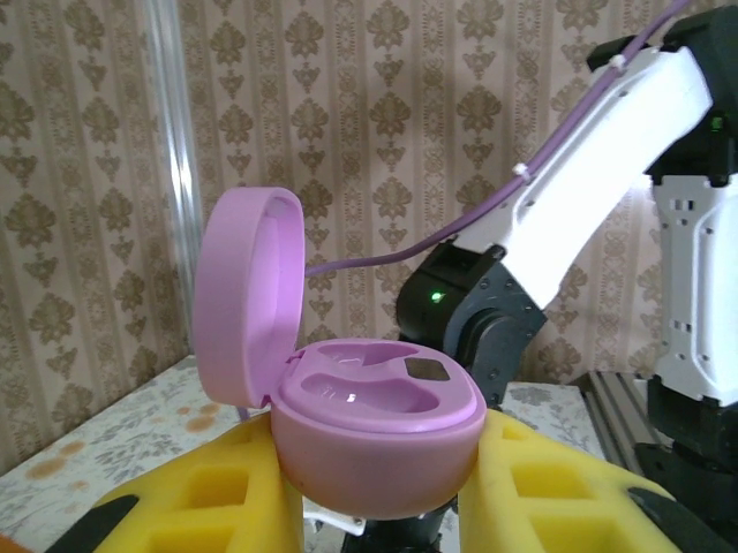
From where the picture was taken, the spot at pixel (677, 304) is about 377 millimeters away.
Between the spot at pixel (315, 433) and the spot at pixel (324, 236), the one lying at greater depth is the spot at pixel (324, 236).
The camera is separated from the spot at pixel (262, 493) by 64 millimeters.
